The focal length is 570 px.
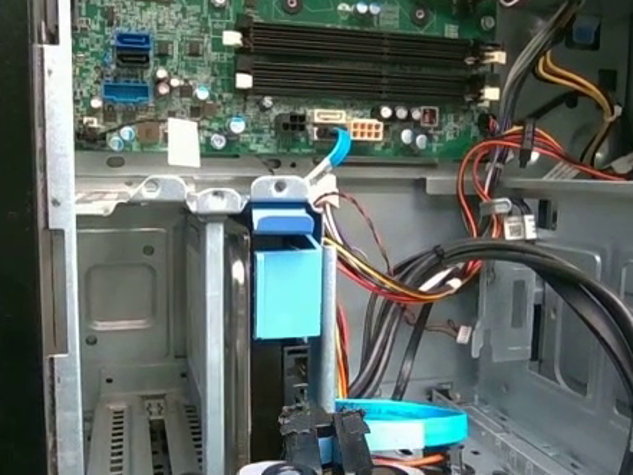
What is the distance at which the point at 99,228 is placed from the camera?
0.972ft

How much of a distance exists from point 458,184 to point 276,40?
13.1cm

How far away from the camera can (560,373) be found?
31.8 centimetres

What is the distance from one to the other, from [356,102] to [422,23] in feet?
0.202

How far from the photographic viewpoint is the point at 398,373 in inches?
14.00

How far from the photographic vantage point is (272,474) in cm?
11.4

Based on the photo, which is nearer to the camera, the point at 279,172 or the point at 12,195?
the point at 12,195

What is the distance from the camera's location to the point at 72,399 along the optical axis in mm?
143

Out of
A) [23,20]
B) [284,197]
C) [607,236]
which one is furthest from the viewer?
[607,236]

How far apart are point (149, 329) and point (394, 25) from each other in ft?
0.719

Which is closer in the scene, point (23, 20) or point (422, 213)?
point (23, 20)

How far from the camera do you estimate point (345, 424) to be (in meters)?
0.156

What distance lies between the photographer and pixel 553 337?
12.79 inches

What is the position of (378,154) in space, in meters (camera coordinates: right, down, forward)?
(0.035, -0.048, 0.328)

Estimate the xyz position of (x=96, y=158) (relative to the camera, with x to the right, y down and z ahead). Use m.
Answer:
(-0.113, -0.041, 0.285)

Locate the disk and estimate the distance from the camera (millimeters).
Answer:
(287, 289), 170 millimeters

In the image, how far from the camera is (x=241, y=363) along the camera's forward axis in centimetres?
17.3
